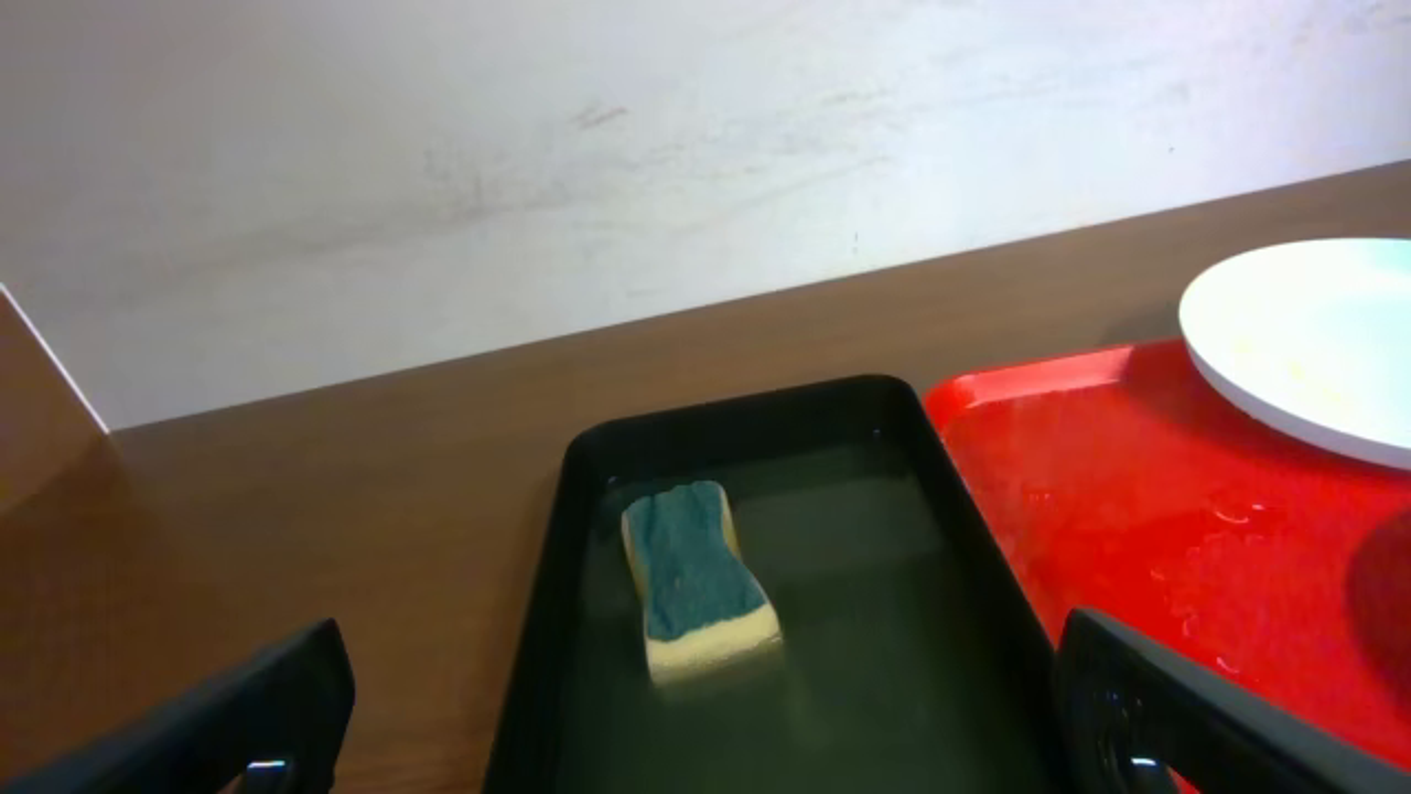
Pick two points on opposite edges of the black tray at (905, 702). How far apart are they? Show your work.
Actual span ≈ 19.3 cm
Edge pixels: (534, 588), (1015, 583)
Apparent span = √((1015 − 534)² + (588 − 583)²) = 481 px
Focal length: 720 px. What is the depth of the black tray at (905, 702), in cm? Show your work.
Depth = focal length × actual span ÷ apparent span = 720 × 19.3 ÷ 481 = 28.9 cm
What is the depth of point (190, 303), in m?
0.60
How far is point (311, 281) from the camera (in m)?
0.59
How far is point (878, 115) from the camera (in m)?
0.56
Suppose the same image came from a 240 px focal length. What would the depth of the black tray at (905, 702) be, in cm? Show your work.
Depth = focal length × actual span ÷ apparent span = 240 × 19.3 ÷ 481 = 9.6 cm
